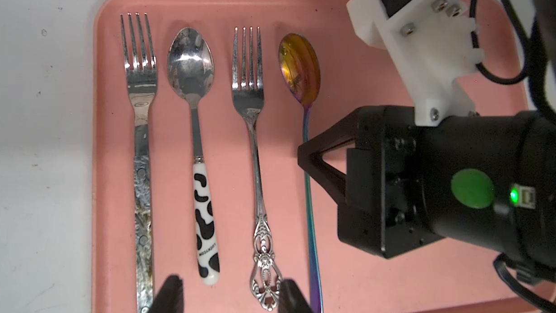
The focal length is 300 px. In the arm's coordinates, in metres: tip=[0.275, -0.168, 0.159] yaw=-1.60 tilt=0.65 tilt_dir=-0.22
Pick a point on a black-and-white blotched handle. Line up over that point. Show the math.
Black-and-white blotched handle: pixel (205, 223)
Going straight down, the gripper lands at: (208, 222)
Error right in the image ≈ -0.002 m
Error up in the image ≈ -0.001 m
Image right, in the arm's axes = (cos(yaw), sin(yaw)) = (cos(-1.60), sin(-1.60)) = (-0.029, -1.000)
Image up, in the arm's axes = (-sin(yaw), cos(yaw)) = (1.000, -0.029)
Move = error right × image right + error up × image up = -0.002 × (-0.029, -1.000) + (-0.001) × (1.000, -0.029) = (-0.001, 0.002) m
New position = tip + move = (0.275, -0.168) + (-0.001, 0.002) = (0.274, -0.166) m
Length of the move = √((-0.001)² + 0.002²) = 0.002 m
Lined up to begin with (within 0.02 m)? 0.002 < 0.02, so yes
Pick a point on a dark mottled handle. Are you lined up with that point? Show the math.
Dark mottled handle: pixel (143, 205)
Going straight down, the gripper lands at: (208, 222)
Error right in the image ≈ -0.048 m
Error up in the image ≈ 0.012 m
Image right, in the arm's axes = (cos(yaw), sin(yaw)) = (cos(-1.60), sin(-1.60)) = (-0.029, -1.000)
Image up, in the arm's axes = (-sin(yaw), cos(yaw)) = (1.000, -0.029)
Move = error right × image right + error up × image up = -0.048 × (-0.029, -1.000) + 0.012 × (1.000, -0.029) = (0.013, 0.048) m
New position = tip + move = (0.275, -0.168) + (0.013, 0.048) = (0.288, -0.120) m
Length of the move = √(0.013² + 0.048²) = 0.050 m
Lined up (within 0.02 m)? 0.050 ≥ 0.02, so no
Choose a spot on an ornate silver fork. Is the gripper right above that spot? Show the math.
Ornate silver fork: pixel (249, 93)
Going straight down, the gripper lands at: (208, 222)
Error right in the image ≈ 0.034 m
Error up in the image ≈ 0.095 m
Image right, in the arm's axes = (cos(yaw), sin(yaw)) = (cos(-1.60), sin(-1.60)) = (-0.029, -1.000)
Image up, in the arm's axes = (-sin(yaw), cos(yaw)) = (1.000, -0.029)
Move = error right × image right + error up × image up = 0.034 × (-0.029, -1.000) + 0.095 × (1.000, -0.029) = (0.094, -0.037) m
New position = tip + move = (0.275, -0.168) + (0.094, -0.037) = (0.369, -0.205) m
Length of the move = √(0.094² + (-0.037)²) = 0.101 m
Lined up (within 0.02 m)? 0.101 ≥ 0.02, so no
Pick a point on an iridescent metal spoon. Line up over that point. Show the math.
Iridescent metal spoon: pixel (298, 71)
Going straight down, the gripper lands at: (208, 222)
Error right in the image ≈ 0.072 m
Error up in the image ≈ 0.110 m
Image right, in the arm's axes = (cos(yaw), sin(yaw)) = (cos(-1.60), sin(-1.60)) = (-0.029, -1.000)
Image up, in the arm's axes = (-sin(yaw), cos(yaw)) = (1.000, -0.029)
Move = error right × image right + error up × image up = 0.072 × (-0.029, -1.000) + 0.110 × (1.000, -0.029) = (0.108, -0.075) m
New position = tip + move = (0.275, -0.168) + (0.108, -0.075) = (0.383, -0.243) m
Length of the move = √(0.108² + (-0.075)²) = 0.131 m
Lined up to begin with (within 0.02 m)? 0.131 ≥ 0.02, so no
